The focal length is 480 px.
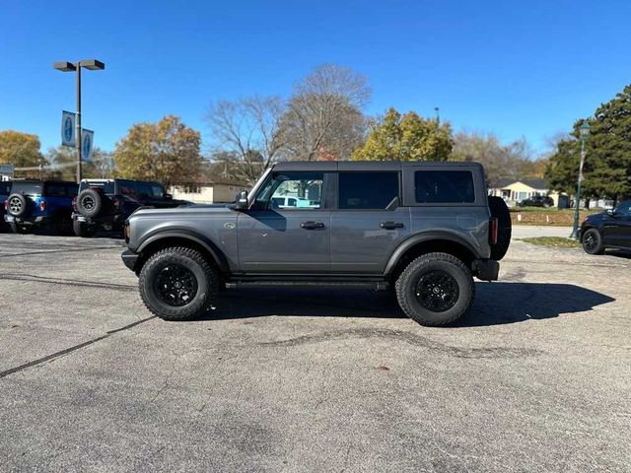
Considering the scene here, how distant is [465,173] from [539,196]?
76.5m

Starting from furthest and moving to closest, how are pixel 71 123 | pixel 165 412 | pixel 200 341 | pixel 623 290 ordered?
1. pixel 71 123
2. pixel 623 290
3. pixel 200 341
4. pixel 165 412

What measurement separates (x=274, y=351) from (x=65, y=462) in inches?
88.7

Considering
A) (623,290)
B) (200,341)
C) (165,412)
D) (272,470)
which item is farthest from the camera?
(623,290)

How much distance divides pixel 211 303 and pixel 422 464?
3.63 meters

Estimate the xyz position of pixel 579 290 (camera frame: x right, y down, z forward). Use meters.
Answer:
(4.48, 0.91, 8.19)

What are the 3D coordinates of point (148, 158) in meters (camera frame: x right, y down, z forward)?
(-18.57, -8.71, 53.56)

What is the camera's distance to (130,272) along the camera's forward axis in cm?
905

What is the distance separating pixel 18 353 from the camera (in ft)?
15.2

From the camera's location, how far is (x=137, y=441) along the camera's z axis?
3055mm

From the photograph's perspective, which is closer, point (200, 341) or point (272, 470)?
point (272, 470)

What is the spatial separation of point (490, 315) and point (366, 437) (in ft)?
12.3

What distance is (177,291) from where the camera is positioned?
584 centimetres

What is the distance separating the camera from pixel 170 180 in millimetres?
56125

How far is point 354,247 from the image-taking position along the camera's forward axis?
18.6 feet

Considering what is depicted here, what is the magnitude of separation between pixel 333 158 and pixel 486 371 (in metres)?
42.2

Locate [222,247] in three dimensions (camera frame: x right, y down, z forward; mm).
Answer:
(-1114, 136, 5762)

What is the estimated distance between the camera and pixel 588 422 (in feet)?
11.1

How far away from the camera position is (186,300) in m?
5.84

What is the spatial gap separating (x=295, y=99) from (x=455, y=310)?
142 feet

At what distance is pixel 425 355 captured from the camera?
4734 mm

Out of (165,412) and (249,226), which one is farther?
(249,226)

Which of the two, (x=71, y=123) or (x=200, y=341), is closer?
(x=200, y=341)
